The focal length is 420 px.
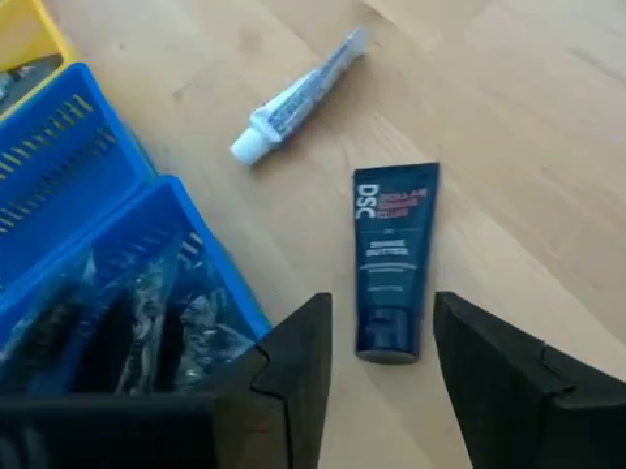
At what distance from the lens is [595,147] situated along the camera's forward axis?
191 millimetres

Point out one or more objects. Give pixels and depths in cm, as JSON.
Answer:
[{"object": "white tube", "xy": [300, 95], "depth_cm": 23.3}, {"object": "dark navy tube", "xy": [393, 258], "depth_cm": 18.6}]

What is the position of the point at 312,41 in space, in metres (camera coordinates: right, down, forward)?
(0.000, -0.127, 0.277)

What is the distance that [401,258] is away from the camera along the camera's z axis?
0.607 feet

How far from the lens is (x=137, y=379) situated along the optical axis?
16.1cm

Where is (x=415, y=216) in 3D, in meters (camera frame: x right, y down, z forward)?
(0.049, -0.008, 0.198)

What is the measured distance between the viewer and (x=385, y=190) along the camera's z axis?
0.703 feet

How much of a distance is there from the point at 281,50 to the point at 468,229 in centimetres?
17.7

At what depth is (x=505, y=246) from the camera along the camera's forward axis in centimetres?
19.0

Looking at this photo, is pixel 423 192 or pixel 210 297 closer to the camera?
pixel 210 297

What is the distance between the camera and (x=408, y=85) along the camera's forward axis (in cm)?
23.9

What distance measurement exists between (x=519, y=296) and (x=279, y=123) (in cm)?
15.3

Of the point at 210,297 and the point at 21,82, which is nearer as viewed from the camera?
the point at 210,297

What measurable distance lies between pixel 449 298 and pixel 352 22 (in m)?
0.231

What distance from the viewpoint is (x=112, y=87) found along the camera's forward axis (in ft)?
1.084

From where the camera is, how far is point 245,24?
0.305m

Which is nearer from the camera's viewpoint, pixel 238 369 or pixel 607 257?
pixel 238 369

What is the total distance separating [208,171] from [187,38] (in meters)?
0.123
